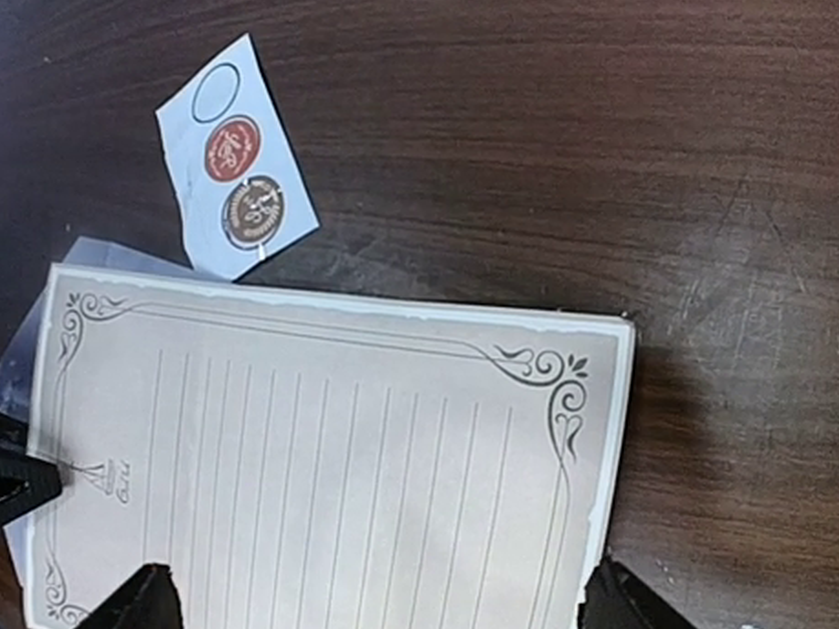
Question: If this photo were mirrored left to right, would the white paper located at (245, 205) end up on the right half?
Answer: yes

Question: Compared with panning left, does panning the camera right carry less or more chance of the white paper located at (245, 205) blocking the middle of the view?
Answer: less

